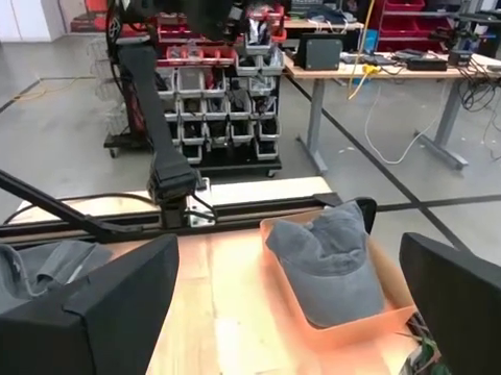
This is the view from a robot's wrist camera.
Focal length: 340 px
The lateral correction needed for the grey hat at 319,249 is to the right.
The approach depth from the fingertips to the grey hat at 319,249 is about 377 millimetres.
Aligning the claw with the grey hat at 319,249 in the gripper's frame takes 93 millimetres to the right and 224 millimetres down.
